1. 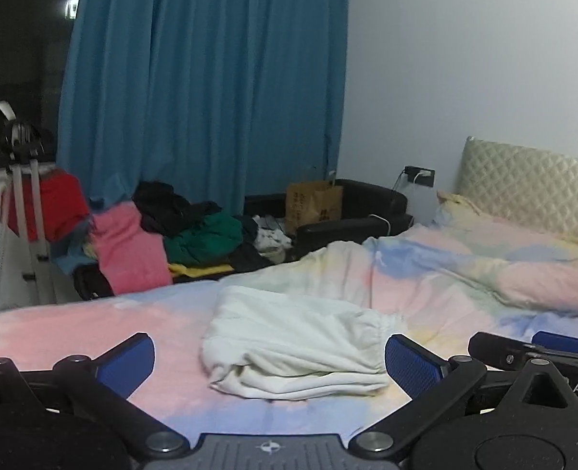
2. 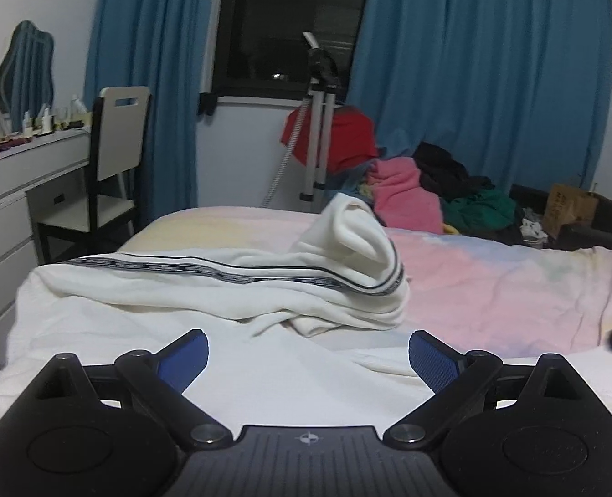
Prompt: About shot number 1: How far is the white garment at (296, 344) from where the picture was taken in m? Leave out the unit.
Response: 0.63

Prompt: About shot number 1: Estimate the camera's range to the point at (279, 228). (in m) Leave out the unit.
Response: 2.04

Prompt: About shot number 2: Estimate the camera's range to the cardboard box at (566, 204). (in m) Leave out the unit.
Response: 1.50

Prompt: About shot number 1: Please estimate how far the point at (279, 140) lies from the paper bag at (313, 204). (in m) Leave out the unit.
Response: 0.54

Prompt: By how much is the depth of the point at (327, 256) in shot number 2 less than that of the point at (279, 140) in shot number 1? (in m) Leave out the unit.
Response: 1.79

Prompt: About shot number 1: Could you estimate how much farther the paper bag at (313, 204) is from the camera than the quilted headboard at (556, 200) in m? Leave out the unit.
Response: 0.83

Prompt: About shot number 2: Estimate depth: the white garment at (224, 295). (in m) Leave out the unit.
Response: 0.44

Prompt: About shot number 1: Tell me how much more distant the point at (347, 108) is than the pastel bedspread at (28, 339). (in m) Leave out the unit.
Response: 1.79

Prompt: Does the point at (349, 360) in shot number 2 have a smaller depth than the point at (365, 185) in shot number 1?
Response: Yes

